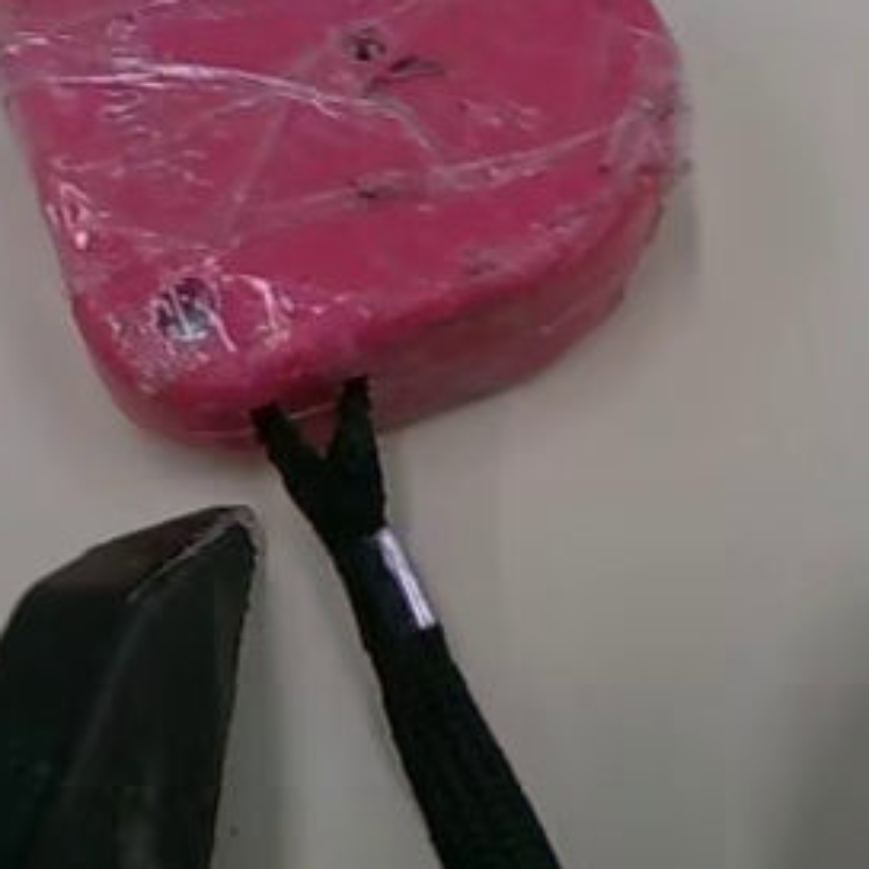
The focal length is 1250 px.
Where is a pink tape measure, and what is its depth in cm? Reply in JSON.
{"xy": [330, 107], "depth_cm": 10.4}
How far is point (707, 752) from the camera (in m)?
0.097
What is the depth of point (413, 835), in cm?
9.4
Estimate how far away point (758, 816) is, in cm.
9.5
